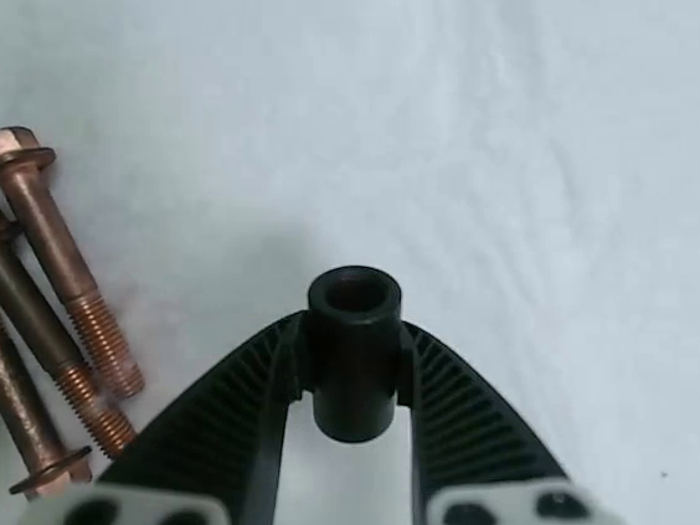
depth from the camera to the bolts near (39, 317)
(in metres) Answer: 0.150 metres
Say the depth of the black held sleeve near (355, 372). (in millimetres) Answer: 122 millimetres
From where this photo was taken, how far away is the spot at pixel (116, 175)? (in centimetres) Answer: 15.4 centimetres
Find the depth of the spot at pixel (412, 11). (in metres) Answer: 0.141 metres
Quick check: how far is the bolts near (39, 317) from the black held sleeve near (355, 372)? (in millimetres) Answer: 88 millimetres
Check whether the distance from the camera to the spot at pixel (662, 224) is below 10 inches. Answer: yes
